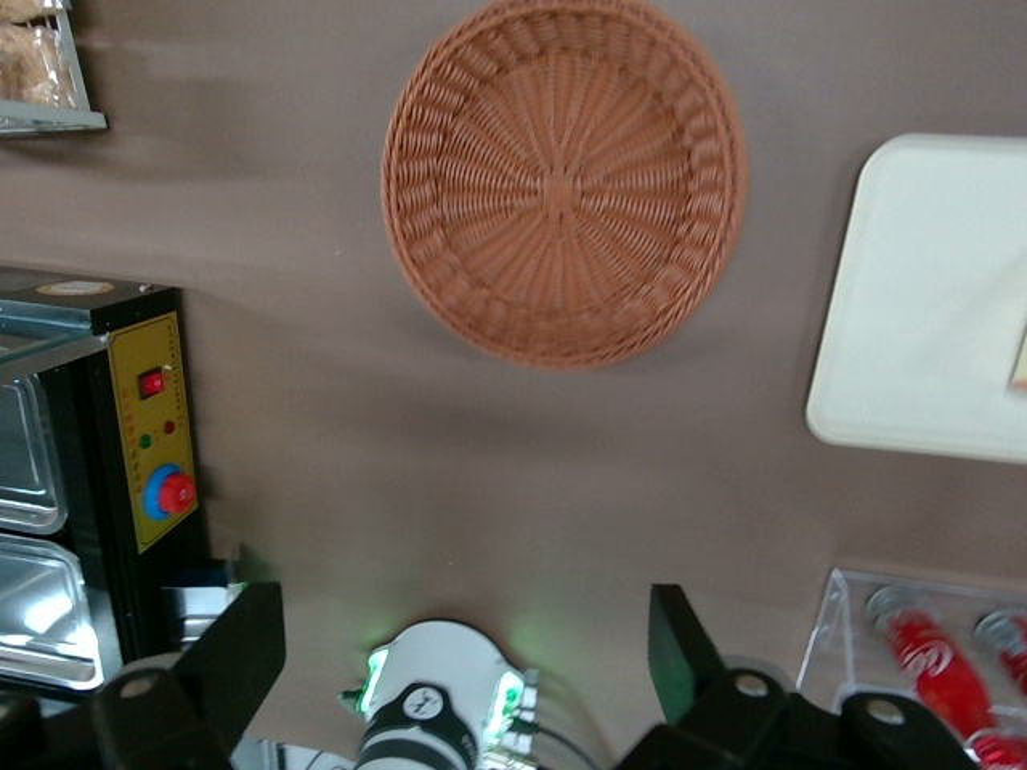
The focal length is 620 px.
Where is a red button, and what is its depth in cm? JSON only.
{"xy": [177, 496], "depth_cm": 64.7}
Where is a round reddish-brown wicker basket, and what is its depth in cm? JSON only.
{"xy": [565, 164], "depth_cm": 53.0}
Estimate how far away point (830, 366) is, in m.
0.56
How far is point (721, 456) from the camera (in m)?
0.61
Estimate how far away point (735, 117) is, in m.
0.46
